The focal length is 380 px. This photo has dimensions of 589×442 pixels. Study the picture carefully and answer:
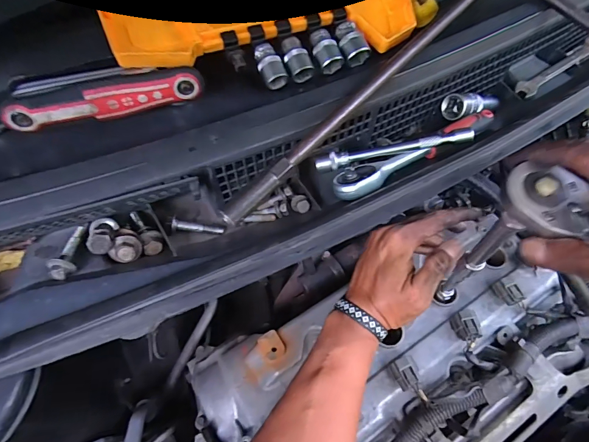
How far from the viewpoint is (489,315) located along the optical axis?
0.419 meters

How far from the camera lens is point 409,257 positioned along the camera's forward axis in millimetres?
321

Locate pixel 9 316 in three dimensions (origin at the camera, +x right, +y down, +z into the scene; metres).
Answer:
(-0.166, 0.056, 0.233)

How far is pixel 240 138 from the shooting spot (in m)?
0.238

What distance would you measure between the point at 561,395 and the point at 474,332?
12.4cm

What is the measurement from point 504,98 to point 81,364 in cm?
49.0

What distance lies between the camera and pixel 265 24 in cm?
25.5

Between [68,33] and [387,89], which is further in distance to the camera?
[68,33]

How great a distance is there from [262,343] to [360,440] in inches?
5.39

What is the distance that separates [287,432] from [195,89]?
25.3 centimetres

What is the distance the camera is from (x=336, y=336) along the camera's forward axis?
327 mm

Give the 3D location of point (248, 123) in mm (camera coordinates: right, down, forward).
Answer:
(-28, -61, 239)

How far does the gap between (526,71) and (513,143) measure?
0.118 meters

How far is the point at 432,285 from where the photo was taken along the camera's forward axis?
11.97 inches

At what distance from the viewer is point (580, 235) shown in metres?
0.220

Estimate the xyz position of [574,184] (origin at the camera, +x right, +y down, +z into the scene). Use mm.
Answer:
(182, -23, 232)

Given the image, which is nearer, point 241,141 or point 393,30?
point 241,141

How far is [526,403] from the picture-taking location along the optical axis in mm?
386

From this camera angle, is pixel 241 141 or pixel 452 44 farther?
pixel 452 44

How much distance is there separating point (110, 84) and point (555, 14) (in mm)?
333

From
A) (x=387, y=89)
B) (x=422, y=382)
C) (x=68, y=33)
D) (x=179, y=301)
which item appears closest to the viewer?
(x=179, y=301)

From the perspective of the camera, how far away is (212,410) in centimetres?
40.0

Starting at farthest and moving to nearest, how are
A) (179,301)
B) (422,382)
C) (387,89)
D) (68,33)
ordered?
1. (422,382)
2. (68,33)
3. (387,89)
4. (179,301)
